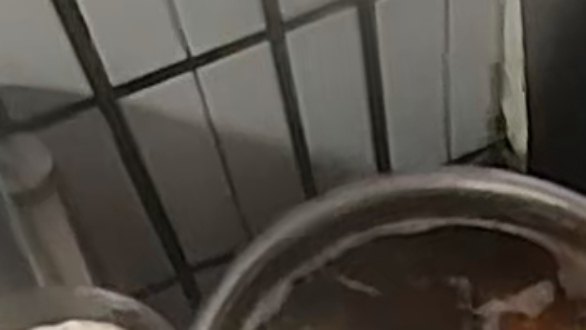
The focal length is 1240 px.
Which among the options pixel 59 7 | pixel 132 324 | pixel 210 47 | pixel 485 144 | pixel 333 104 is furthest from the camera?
pixel 485 144

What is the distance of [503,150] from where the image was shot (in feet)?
3.269

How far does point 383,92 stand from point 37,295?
47.9cm

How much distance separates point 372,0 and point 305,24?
0.046m

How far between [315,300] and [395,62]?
0.177m

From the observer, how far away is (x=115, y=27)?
73.6cm

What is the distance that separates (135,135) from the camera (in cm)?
81.5

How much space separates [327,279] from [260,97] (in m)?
0.131

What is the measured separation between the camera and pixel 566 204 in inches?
31.17

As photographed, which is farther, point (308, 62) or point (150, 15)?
point (308, 62)

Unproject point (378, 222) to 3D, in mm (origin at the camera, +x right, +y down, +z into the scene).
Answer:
(57, 38, 817)

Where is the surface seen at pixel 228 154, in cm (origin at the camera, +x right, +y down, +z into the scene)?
(-4.5, -0.7, 87.5)

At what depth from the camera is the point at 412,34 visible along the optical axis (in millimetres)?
851

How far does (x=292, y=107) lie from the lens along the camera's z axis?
2.845 feet

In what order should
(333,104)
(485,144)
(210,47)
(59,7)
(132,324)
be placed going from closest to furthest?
(132,324)
(59,7)
(210,47)
(333,104)
(485,144)

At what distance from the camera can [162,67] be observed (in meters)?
0.772

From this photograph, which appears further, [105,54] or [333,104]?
[333,104]

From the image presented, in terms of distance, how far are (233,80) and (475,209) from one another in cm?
17.8

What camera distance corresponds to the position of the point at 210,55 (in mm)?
788

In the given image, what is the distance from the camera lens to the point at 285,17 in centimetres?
78.4

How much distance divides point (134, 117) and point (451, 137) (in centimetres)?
27.5

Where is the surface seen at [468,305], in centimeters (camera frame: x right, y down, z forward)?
(11.6, 9.3, 81.0)

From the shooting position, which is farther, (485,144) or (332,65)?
(485,144)
